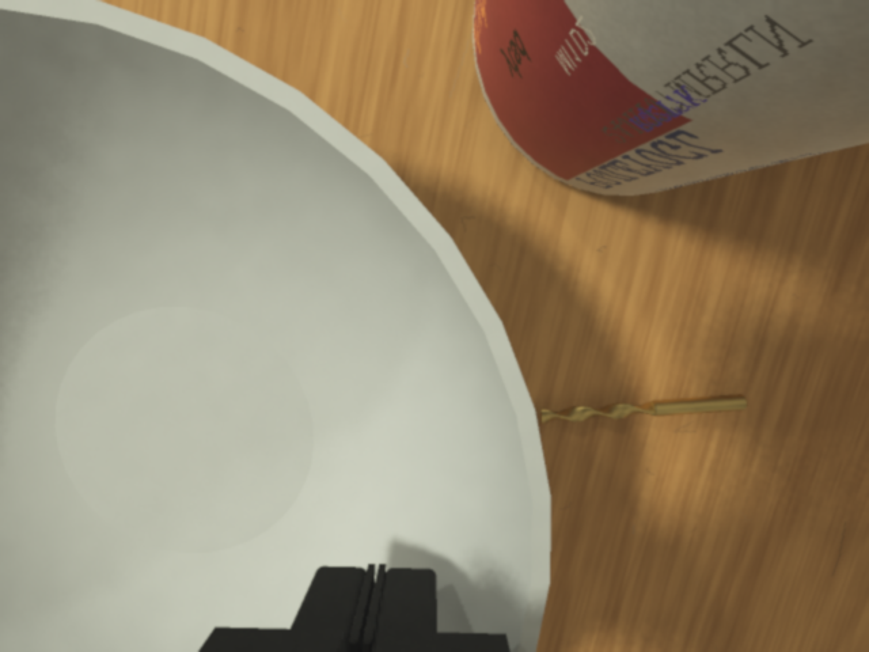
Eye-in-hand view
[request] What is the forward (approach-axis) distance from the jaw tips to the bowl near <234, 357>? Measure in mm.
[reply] 24 mm
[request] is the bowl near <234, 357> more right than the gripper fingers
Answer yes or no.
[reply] no
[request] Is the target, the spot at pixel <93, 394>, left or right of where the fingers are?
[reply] left
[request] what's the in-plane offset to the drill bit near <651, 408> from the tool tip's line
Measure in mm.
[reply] right: 69 mm, up: 34 mm
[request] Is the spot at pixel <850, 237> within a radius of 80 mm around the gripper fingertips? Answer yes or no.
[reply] no
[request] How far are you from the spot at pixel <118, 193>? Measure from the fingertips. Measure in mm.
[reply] 103 mm
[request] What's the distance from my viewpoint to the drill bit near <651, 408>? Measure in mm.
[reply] 135 mm
